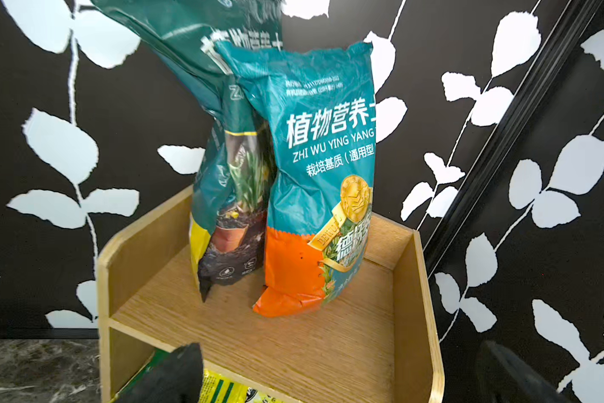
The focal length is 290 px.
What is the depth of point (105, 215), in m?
0.465
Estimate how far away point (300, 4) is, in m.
0.385
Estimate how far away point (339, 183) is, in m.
0.312
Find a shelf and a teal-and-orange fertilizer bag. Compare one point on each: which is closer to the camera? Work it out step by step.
Shelf: at (420, 307), depth ≈ 33.8 cm
Teal-and-orange fertilizer bag: at (316, 178), depth ≈ 29.4 cm
Depths: 29.4 < 33.8
Closer: teal-and-orange fertilizer bag
